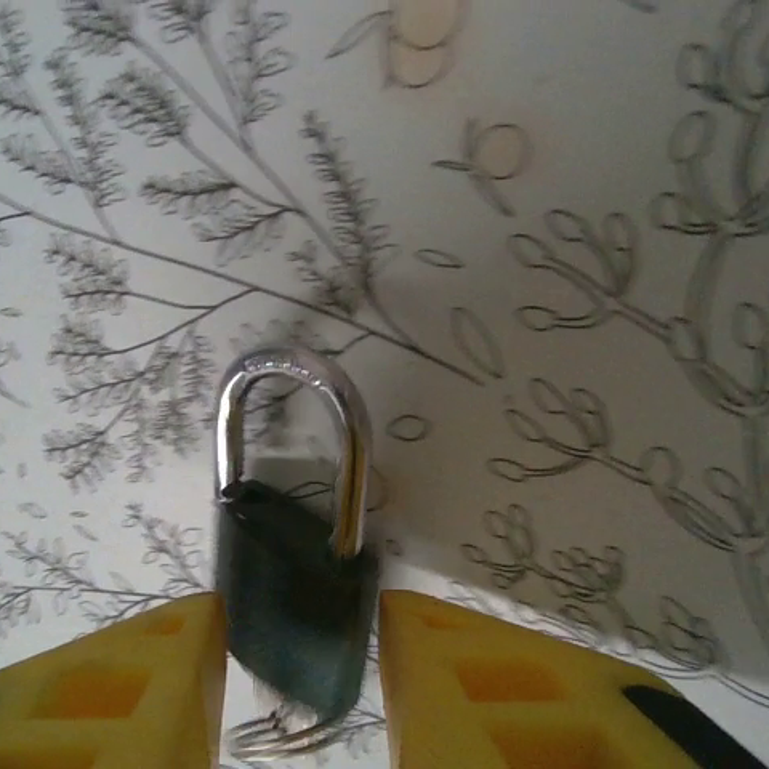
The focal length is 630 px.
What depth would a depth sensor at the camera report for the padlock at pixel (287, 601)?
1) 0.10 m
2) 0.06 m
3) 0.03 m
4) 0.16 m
1) 0.10 m
